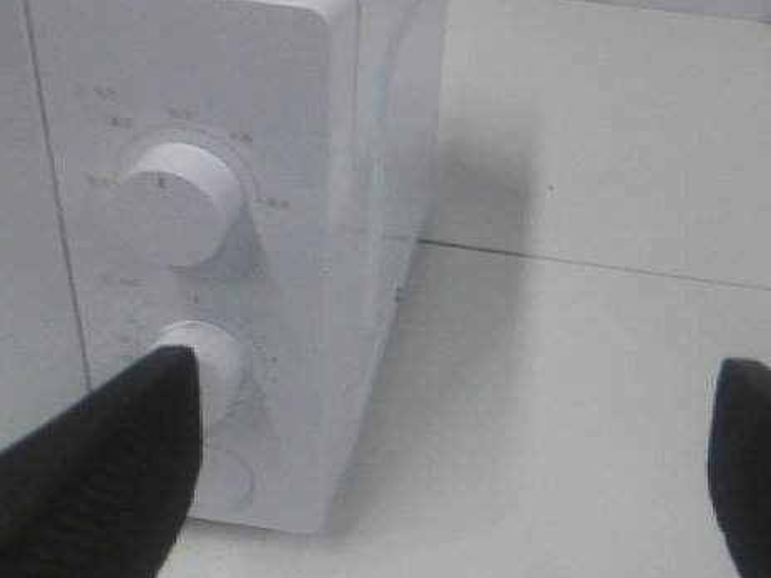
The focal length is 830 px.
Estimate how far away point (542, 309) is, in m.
0.524
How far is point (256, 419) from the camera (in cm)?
32.4
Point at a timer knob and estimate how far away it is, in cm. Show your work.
Pixel: (178, 198)
Edges: (133, 247), (221, 159)
Size in the image = √((221 − 133)² + (247 − 159)²) = 124 px
True size ≈ 4.1 cm
Distance from the camera = focal length × true size / size in the image = 830 × 4.1 / 124 = 27.4 cm
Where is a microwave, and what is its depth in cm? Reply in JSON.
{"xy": [190, 20], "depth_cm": 24.5}
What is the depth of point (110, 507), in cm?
8.9
